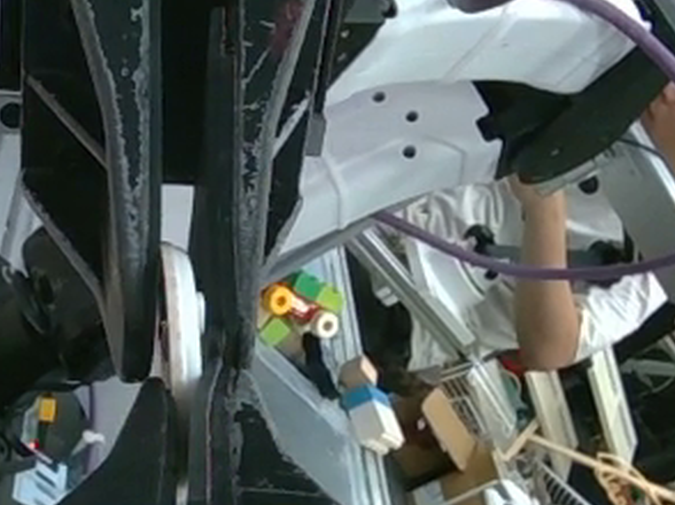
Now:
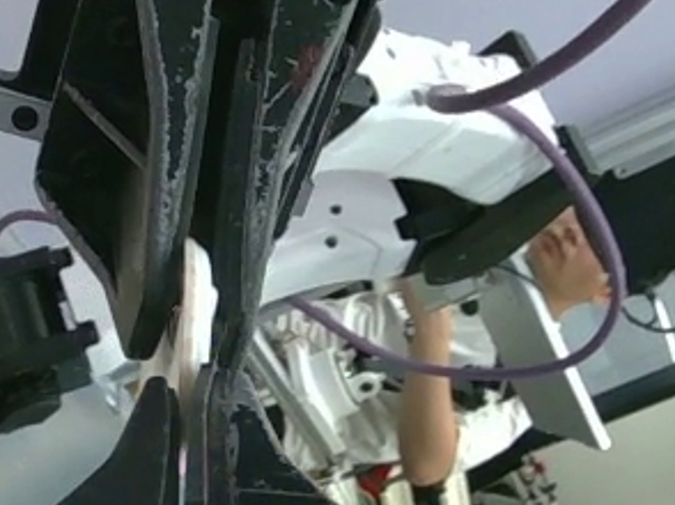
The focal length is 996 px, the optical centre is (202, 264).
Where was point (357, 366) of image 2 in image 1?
[480, 254]
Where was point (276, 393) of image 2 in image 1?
[397, 291]
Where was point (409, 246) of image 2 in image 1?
[496, 147]
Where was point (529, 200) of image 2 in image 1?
[619, 82]
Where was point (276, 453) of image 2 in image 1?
on the gripper
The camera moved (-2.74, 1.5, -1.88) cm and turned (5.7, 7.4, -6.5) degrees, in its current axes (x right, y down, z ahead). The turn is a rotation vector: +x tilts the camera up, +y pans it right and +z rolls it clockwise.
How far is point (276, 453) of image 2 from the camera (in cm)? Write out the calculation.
In image 1: it moves with the camera, so can't triangulate
Depth by eye ≈ 11.5 cm
